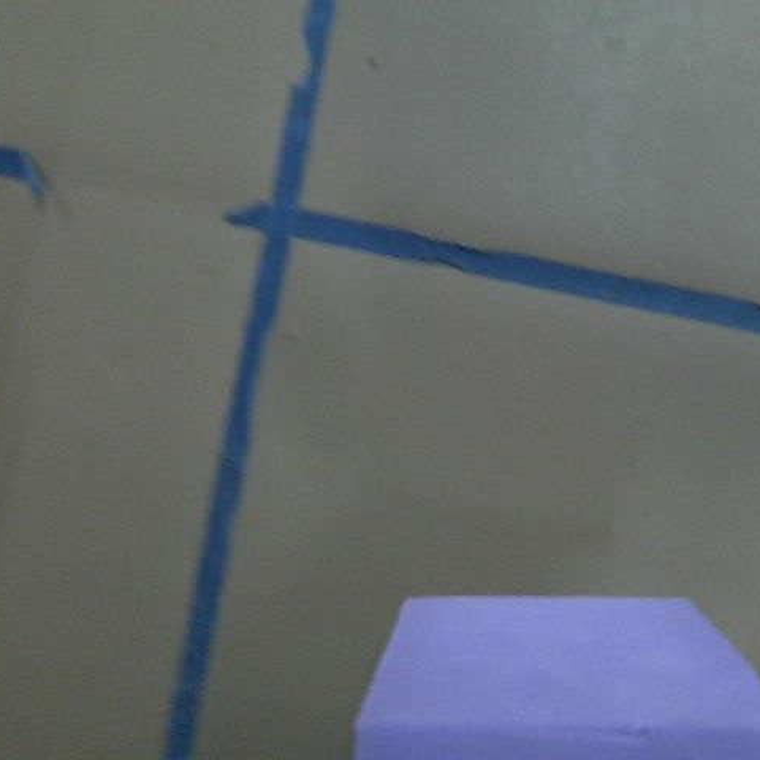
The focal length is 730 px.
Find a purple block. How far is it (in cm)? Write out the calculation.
Location: (485, 676)
Edges: (376, 678), (757, 678)
Size in pixels = 757 - 376 = 381 px
Real size ≈ 7.7 cm
Depth = focal length * real size / size in pixels = 730 * 7.7 / 381 = 14.8 cm
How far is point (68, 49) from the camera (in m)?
0.259
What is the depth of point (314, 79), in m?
0.257
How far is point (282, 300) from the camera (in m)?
0.257
